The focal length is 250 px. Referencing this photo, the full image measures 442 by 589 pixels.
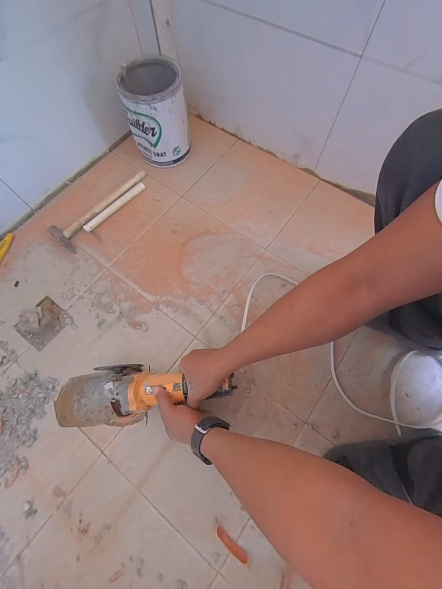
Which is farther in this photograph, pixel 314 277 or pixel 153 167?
pixel 153 167

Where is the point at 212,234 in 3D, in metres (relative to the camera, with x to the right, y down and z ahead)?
(-0.024, -0.172, 0.710)

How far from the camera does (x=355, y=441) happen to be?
513mm

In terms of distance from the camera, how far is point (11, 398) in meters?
0.558

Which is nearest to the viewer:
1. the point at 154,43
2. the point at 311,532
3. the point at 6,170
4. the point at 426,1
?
the point at 311,532

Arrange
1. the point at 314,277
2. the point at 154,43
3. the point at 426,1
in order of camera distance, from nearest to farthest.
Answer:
the point at 314,277
the point at 426,1
the point at 154,43

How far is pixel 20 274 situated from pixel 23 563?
24.70 inches

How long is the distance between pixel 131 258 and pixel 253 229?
351mm

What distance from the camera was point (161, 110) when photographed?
2.172ft

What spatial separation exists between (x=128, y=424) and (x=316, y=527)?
443 mm

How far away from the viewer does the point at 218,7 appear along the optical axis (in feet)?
2.169

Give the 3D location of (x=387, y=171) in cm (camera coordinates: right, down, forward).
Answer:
(21.4, -15.8, 31.9)

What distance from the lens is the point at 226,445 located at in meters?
0.340

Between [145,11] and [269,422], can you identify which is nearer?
[269,422]

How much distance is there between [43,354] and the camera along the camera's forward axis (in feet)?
1.962

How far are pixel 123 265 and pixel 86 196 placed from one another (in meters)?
0.310

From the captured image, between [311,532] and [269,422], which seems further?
[269,422]

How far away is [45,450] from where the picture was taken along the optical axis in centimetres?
52.0

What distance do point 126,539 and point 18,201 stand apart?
87.3cm

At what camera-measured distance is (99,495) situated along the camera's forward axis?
492 mm

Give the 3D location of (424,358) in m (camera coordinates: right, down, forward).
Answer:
(0.473, 0.149, 0.576)

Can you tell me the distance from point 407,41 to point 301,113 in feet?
0.811

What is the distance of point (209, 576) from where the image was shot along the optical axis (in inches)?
17.48
